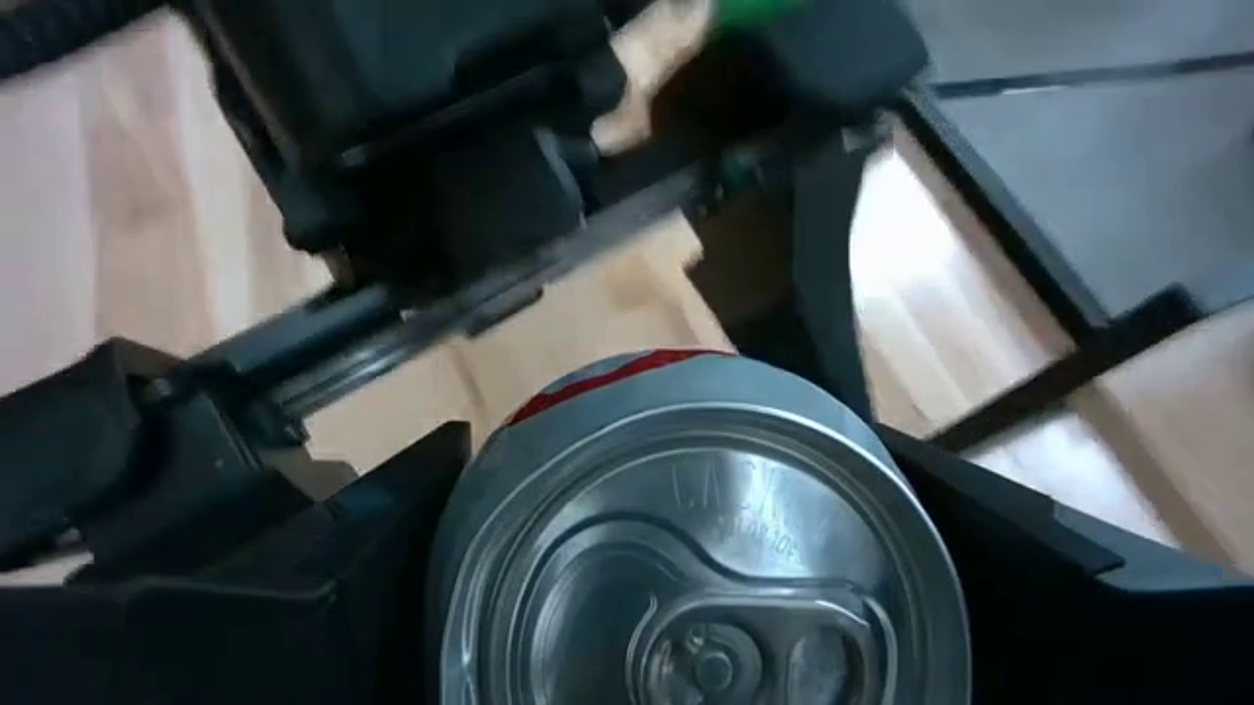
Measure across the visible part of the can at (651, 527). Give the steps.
Physical span ≈ 5.6 cm
Edge pixels: (441, 527), (933, 527)
Span in pixels = 933 − 441 = 492 px
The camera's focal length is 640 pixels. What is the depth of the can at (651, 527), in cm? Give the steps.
Depth = focal length × physical span / span in pixels = 640 × 5.6 / 492 = 7.3 cm
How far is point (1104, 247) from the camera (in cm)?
174.3
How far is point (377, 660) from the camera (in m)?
0.07
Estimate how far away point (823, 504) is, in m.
0.07
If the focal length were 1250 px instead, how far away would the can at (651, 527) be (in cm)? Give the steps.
Depth = focal length × physical span / span in pixels = 1250 × 5.6 / 492 = 14.2 cm
